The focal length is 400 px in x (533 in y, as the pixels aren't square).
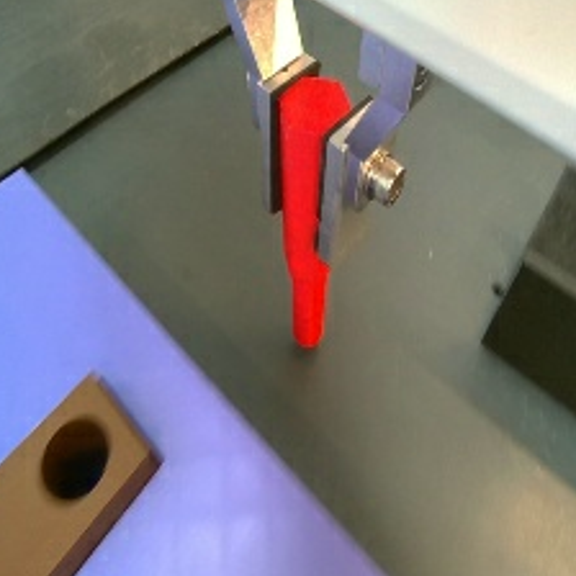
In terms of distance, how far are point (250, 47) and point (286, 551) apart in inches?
4.46

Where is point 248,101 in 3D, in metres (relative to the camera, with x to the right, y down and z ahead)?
(-0.030, -0.105, 0.304)

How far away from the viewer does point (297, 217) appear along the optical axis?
148 mm

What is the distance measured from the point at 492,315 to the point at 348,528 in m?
0.12

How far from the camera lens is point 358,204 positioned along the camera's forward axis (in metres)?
0.13

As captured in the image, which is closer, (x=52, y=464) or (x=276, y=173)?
(x=52, y=464)

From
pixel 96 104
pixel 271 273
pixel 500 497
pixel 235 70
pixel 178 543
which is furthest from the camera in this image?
pixel 235 70

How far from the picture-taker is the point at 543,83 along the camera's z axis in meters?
0.06

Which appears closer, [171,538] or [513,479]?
[171,538]

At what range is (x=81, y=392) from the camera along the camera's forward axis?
0.12m

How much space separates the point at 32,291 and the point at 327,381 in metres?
0.13

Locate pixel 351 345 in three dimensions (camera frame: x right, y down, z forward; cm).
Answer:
(3.2, 2.2, 20.4)

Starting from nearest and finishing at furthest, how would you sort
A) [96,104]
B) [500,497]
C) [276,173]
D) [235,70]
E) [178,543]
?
[178,543] < [276,173] < [500,497] < [96,104] < [235,70]

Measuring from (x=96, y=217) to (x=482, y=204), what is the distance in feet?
0.79

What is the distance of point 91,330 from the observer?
14.2 centimetres

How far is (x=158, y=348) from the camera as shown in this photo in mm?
139

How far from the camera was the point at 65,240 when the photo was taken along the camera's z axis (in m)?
0.16

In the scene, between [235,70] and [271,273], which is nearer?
[271,273]

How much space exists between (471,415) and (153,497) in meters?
0.14

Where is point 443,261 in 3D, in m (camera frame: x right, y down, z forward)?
(0.089, -0.012, 0.231)

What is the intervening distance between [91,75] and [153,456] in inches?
9.60

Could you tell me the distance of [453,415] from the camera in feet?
0.61

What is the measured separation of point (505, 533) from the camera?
0.16 meters
